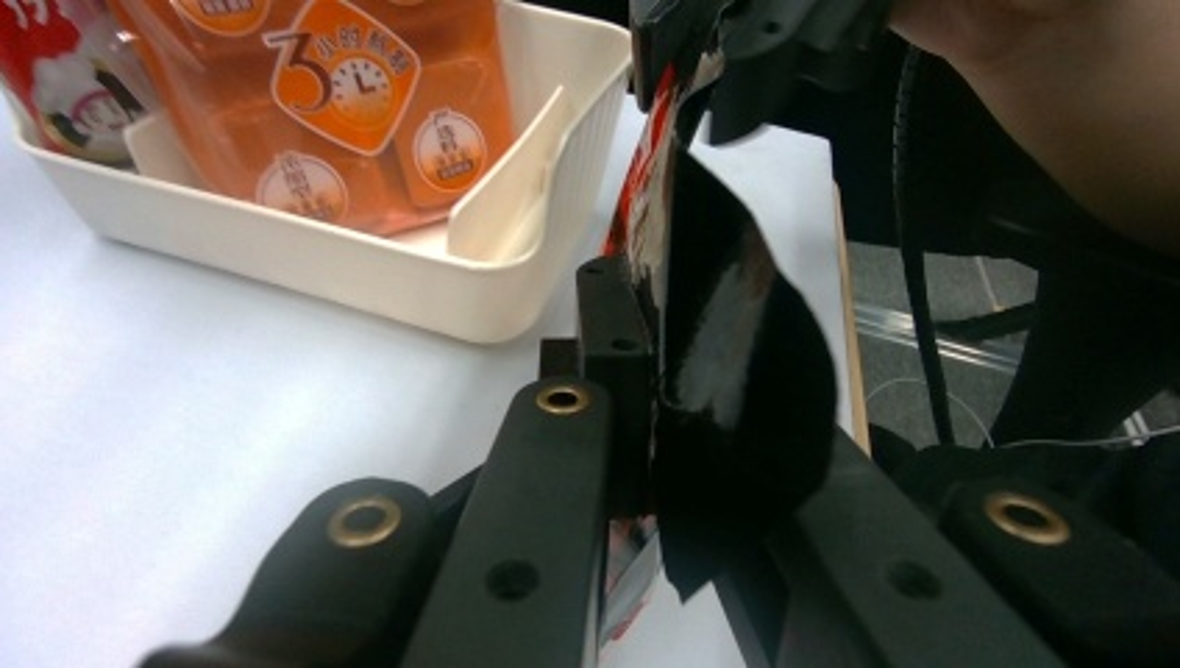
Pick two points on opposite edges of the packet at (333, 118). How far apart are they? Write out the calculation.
Physical span ≈ 13.7 cm
Edges: (173, 118), (510, 118)
Span in the image = 510 − 173 = 337 px
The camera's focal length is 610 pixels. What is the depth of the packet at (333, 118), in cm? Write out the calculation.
Distance from the camera = focal length × physical span / span in the image = 610 × 13.7 / 337 = 24.8 cm
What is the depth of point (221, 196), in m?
0.22
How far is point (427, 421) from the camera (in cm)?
22.7
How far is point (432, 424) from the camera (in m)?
0.23
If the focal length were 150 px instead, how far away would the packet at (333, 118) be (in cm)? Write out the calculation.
Distance from the camera = focal length × physical span / span in the image = 150 × 13.7 / 337 = 6.1 cm
